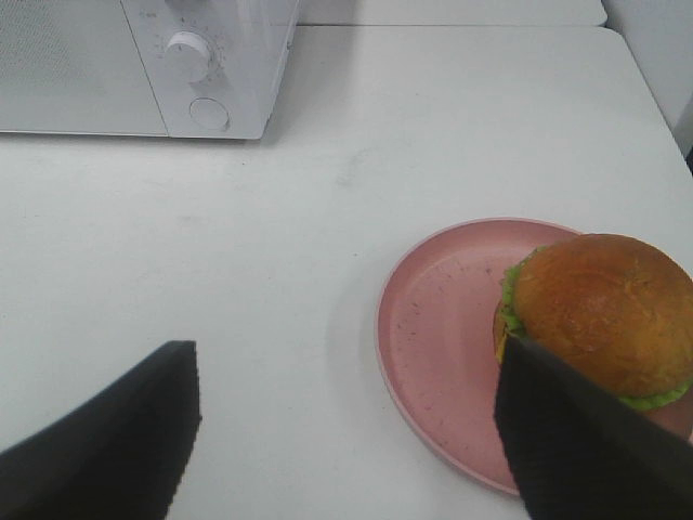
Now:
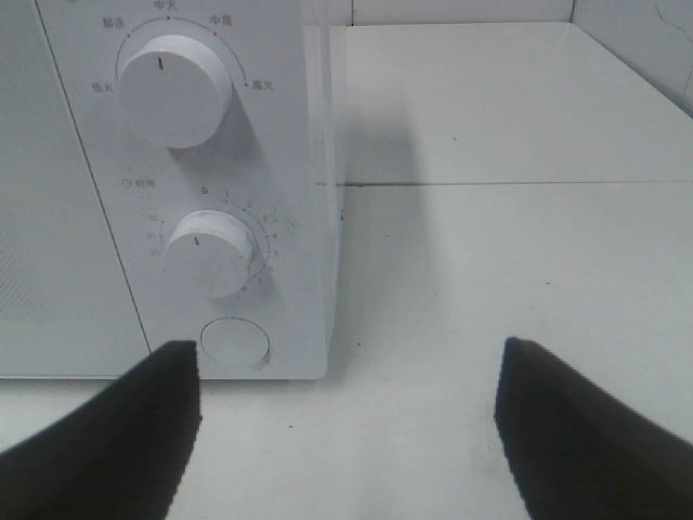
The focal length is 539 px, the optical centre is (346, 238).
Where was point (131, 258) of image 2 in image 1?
[147, 59]
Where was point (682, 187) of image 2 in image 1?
[548, 30]
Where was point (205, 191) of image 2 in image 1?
[183, 20]
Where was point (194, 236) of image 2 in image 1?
[178, 45]
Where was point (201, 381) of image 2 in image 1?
[193, 139]
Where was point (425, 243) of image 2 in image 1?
[347, 67]
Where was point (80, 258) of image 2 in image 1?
[120, 59]
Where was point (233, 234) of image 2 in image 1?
[198, 45]
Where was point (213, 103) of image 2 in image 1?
out of view
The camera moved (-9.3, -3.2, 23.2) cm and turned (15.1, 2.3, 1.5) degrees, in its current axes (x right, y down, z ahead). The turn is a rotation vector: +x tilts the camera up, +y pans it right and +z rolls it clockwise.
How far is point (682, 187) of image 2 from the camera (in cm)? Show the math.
In image 1: (548, 30)
Lens distortion: small
Without the rotation = (548, 30) rotated by (-15.1, -2.3, -1.5) degrees = (509, 179)
Disparity in x = 509 - 682 = -173 px
Pixels from centre = 509 - 346 = 163 px
Depth = (focal length * move right - pixels from centre * move ahead) / disparity = (539 * (-9.3) - 163 * 23.2) / (-173) = (-5012.7 - 3781.6) / (-173) = -8794.3 / (-173) = 50.8 cm
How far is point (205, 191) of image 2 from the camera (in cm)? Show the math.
In image 1: (183, 20)
Lens distortion: small
Without the rotation = (183, 20) rotated by (-15.1, -2.3, -1.5) degrees = (167, 175)
Disparity in x = 167 - 205 = -38 px
Pixels from centre = 167 - 346 = -179 px
Depth = (focal length * move right - pixels from centre * move ahead) / disparity = (539 * (-9.3) - (-179) * 23.2) / (-38) = (-5012.7 - (-4152.8)) / (-38) = -859.9 / (-38) = 22.6 cm
